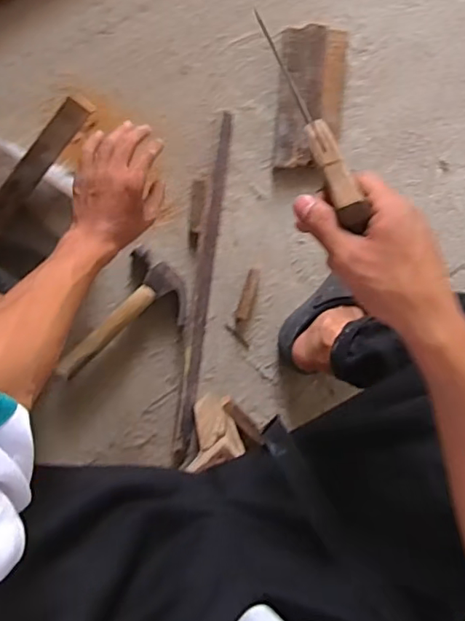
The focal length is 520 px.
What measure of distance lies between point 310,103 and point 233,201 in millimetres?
185

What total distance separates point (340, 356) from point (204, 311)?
0.229 m

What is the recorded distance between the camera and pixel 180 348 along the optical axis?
796 mm

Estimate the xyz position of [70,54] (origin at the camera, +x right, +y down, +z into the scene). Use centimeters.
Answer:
(-23.0, -36.8, 72.9)

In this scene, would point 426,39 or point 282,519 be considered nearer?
point 282,519

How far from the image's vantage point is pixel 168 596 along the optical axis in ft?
1.384

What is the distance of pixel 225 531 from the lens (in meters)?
0.450

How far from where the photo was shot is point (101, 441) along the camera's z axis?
0.793 meters

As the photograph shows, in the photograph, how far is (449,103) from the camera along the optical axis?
80.2 centimetres

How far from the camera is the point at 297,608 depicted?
1.407ft

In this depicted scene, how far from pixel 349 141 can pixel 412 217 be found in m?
0.499

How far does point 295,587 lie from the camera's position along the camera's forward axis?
436 millimetres

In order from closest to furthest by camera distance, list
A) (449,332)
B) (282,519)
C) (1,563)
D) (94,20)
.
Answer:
(1,563)
(449,332)
(282,519)
(94,20)

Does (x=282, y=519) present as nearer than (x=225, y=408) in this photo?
Yes

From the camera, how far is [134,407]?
0.800 metres

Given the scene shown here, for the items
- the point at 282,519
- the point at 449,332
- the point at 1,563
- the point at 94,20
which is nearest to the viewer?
the point at 1,563

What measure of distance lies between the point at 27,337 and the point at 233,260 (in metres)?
0.414

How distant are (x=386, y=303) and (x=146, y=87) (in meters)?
0.570

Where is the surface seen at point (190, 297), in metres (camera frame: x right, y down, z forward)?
(-0.061, -0.022, 0.769)

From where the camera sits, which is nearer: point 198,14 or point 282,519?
point 282,519

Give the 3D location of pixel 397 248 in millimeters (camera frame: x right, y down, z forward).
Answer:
(106, -40, 328)

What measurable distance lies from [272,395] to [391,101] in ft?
1.614

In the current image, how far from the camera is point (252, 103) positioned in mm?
760
